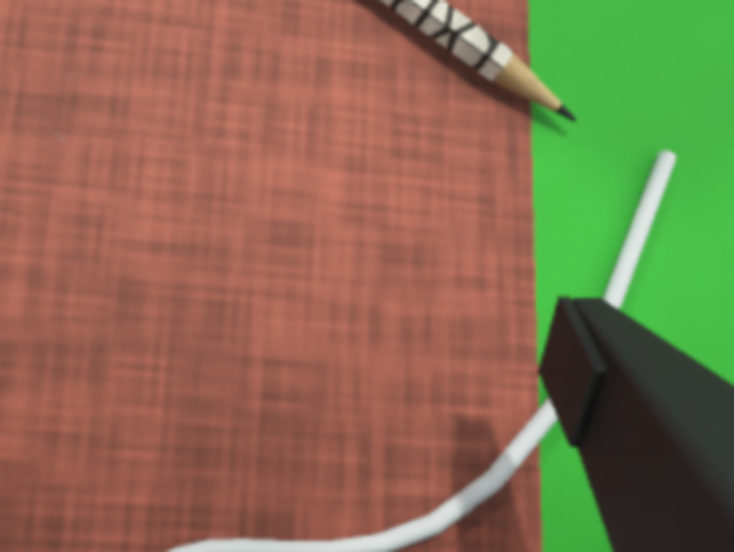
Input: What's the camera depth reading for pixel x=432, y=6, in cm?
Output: 19.5
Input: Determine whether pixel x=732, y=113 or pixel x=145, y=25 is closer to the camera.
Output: pixel x=145, y=25
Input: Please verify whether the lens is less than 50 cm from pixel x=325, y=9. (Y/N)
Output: Y
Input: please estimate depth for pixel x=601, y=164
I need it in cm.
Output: 21.2
